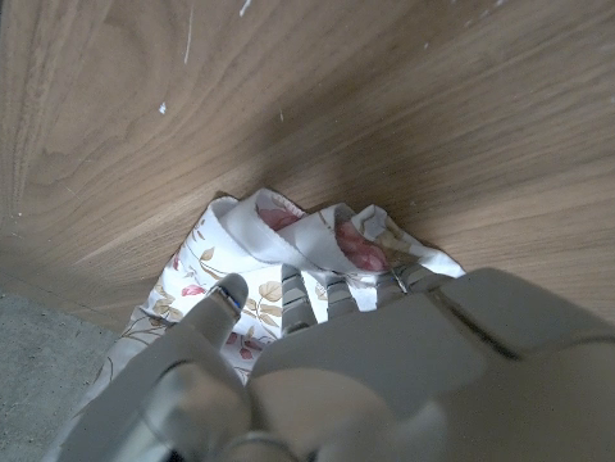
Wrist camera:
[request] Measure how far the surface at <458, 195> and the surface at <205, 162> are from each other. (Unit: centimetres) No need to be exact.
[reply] 14
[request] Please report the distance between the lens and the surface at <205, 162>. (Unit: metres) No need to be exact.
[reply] 0.17
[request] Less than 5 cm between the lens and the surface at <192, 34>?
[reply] no
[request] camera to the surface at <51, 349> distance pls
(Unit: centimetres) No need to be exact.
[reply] 86
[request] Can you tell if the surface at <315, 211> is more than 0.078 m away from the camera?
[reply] yes
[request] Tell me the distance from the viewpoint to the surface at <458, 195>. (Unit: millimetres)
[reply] 137
